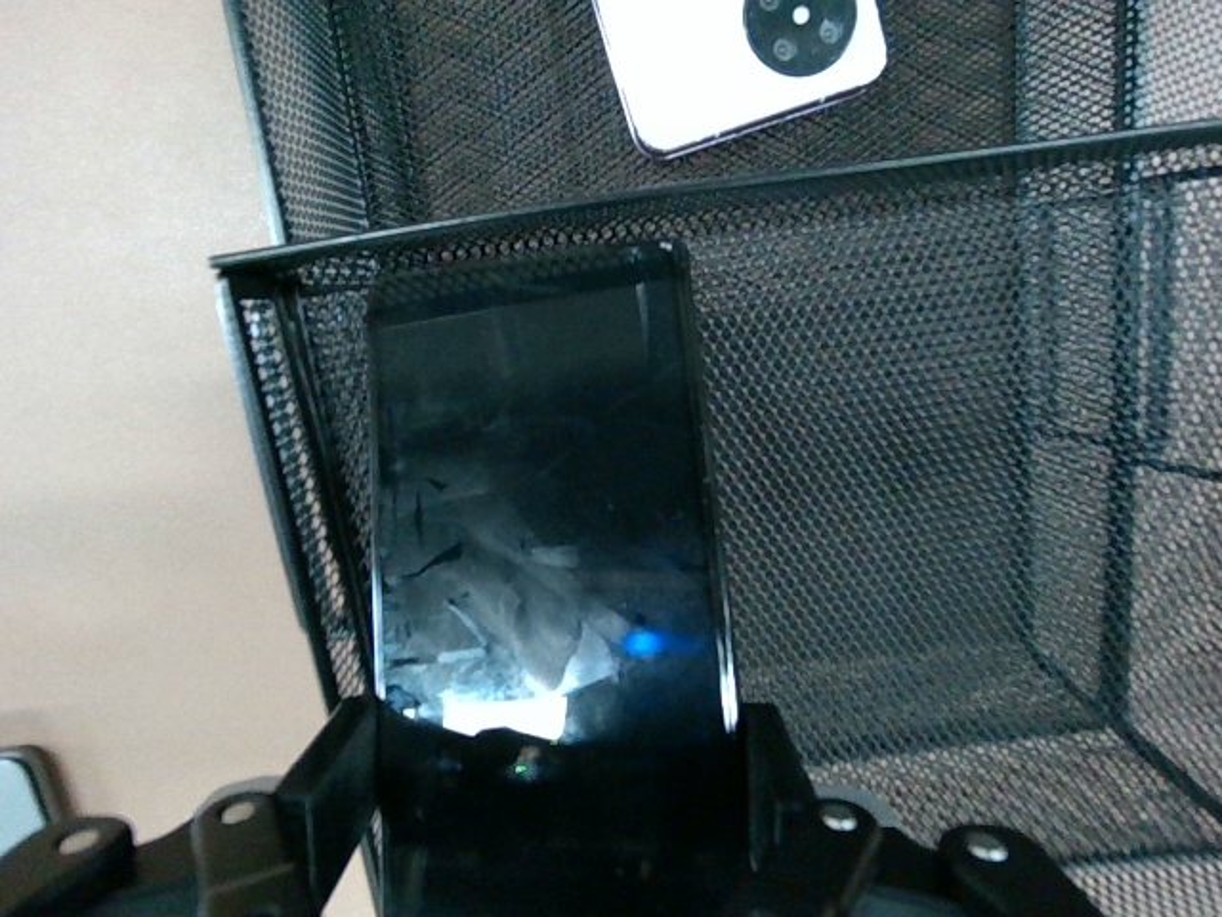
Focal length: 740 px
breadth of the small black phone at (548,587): 2.7 in
